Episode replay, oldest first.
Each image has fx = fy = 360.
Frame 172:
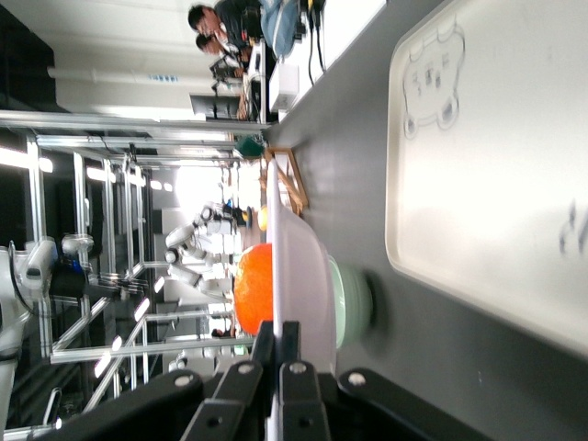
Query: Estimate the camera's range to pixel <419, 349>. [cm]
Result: approx. 40.5 cm
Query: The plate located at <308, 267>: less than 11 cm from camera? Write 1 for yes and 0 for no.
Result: 0
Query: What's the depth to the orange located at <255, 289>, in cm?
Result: approx. 22.3 cm
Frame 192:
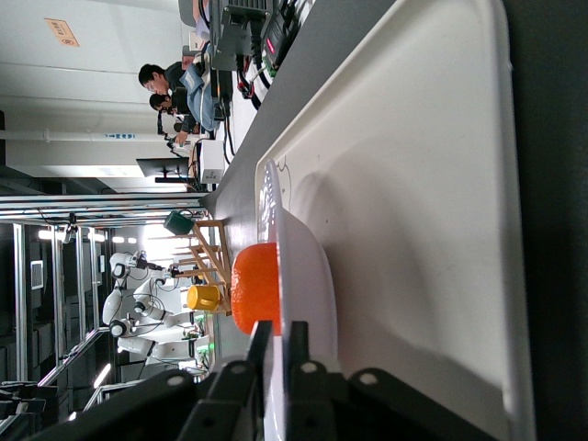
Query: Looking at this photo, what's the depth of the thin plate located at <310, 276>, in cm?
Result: approx. 18.3 cm
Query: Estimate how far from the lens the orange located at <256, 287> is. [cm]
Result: approx. 22.4 cm
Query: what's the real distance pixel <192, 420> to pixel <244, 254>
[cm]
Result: approx. 15.4 cm
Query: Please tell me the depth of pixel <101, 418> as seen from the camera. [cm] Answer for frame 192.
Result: approx. 9.4 cm
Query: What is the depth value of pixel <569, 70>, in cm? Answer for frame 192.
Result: approx. 9.0 cm
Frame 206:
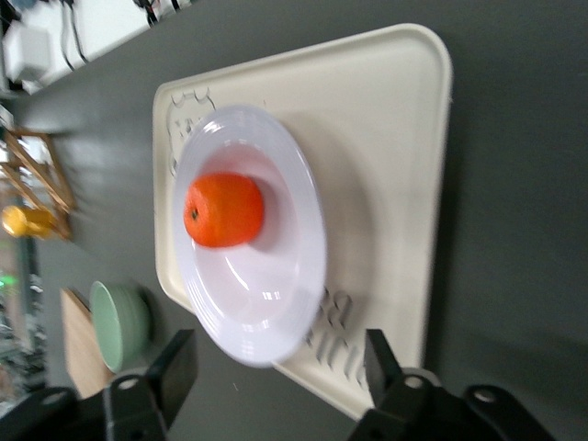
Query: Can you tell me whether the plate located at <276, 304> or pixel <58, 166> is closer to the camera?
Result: the plate located at <276, 304>
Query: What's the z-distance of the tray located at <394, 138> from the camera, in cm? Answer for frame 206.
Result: approx. 23.0 cm
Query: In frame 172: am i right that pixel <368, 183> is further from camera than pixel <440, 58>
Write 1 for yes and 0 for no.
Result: 1
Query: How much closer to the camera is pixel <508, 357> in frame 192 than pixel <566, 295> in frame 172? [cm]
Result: 12.6 cm
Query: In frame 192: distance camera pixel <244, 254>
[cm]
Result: approx. 23.9 cm
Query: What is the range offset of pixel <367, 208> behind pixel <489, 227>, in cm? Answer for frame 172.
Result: approx. 25.4 cm
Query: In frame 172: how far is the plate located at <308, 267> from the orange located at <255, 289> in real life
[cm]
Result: approx. 5.4 cm
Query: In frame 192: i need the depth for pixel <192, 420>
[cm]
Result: approx. 8.8 cm
